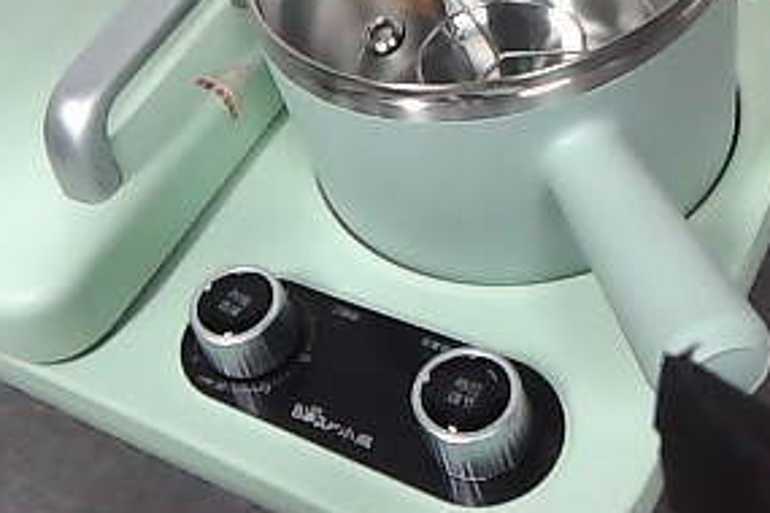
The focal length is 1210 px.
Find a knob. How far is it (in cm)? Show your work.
Location: (471, 409)
Edges: (450, 352), (495, 474)
Span in the image = √((495 - 450)² + (474 - 352)²) = 130 px
True span ≈ 3.7 cm
Distance from the camera = focal length · true span / span in the image = 1210 · 3.7 / 130 = 34.4 cm
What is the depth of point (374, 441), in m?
0.375
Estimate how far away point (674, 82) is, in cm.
35.9
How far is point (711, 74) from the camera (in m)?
0.373
